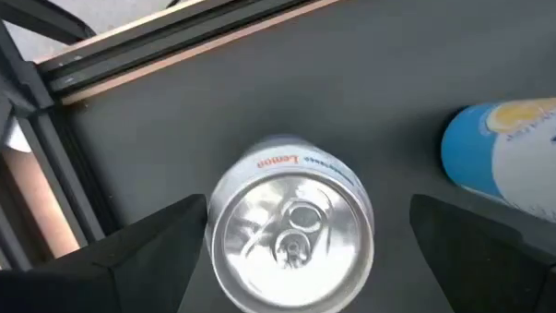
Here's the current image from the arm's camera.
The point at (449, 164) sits 21.0cm from the camera.
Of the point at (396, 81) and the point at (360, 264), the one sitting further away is the point at (396, 81).
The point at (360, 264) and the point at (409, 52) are 17.4cm apart.
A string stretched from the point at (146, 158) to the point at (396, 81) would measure 19.4cm.
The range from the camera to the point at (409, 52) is 21.7cm.
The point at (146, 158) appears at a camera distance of 22.4cm.
